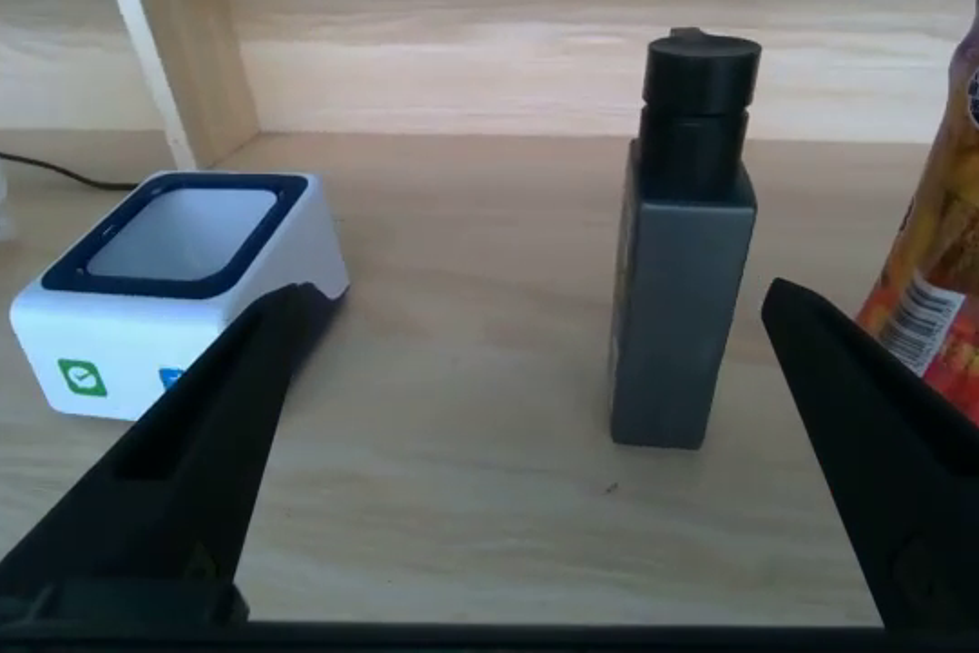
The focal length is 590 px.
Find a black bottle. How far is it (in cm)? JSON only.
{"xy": [688, 209], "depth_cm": 16.1}
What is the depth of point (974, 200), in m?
0.165
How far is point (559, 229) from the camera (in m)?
0.368
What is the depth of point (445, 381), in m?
0.261
